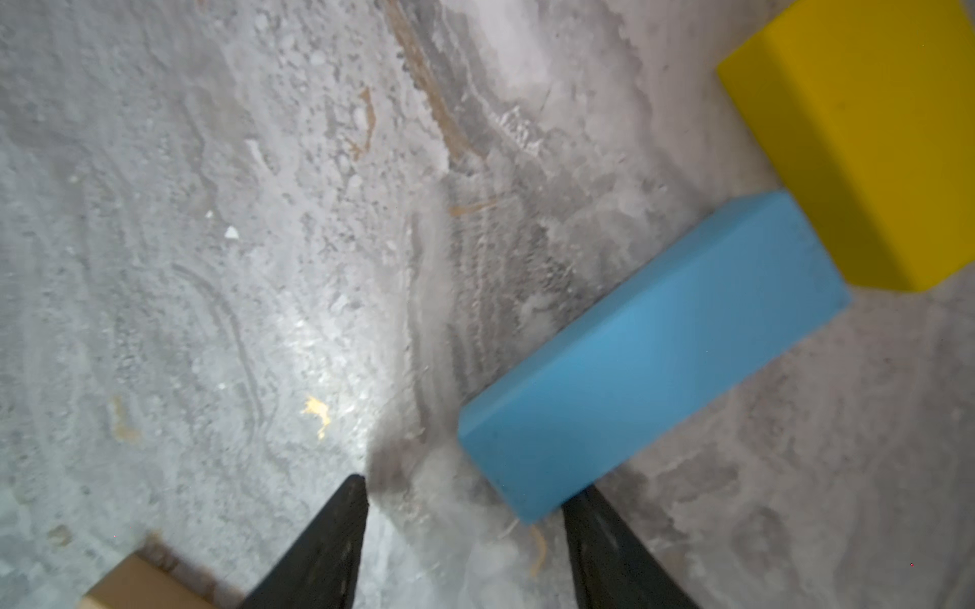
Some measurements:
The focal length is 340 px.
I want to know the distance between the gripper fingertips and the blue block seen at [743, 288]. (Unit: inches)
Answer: I'd put it at 3 inches.
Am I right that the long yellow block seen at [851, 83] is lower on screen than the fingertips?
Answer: No.
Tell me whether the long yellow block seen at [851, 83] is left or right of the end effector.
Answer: For the long yellow block seen at [851, 83], it's right.
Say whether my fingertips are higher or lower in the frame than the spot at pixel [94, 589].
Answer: In the frame, the fingertips appear higher than the spot at pixel [94, 589].
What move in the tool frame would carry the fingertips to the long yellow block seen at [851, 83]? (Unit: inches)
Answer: The fingertips will meet the long yellow block seen at [851, 83] after a gripper-frame move of 3 inches to the right, 4 inches up and 1 inch forward.
